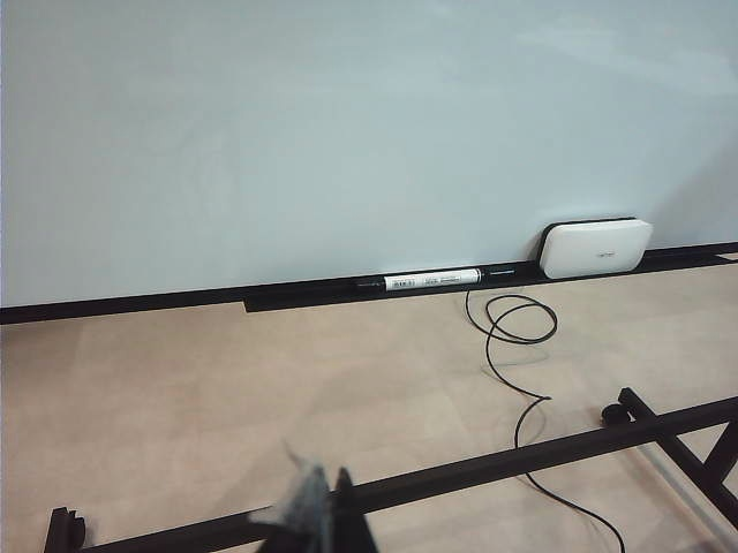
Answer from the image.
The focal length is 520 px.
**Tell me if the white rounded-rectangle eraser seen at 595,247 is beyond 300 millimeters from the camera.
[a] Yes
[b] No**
a

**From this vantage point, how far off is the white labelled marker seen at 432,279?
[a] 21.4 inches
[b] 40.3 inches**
a

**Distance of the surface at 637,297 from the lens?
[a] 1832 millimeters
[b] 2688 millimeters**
a

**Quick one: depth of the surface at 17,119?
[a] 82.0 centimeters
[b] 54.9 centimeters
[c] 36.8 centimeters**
c

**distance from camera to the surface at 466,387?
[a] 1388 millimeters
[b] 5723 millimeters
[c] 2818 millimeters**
a

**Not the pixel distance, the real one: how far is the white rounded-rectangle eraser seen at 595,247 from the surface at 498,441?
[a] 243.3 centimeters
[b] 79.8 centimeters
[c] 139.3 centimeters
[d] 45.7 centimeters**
b

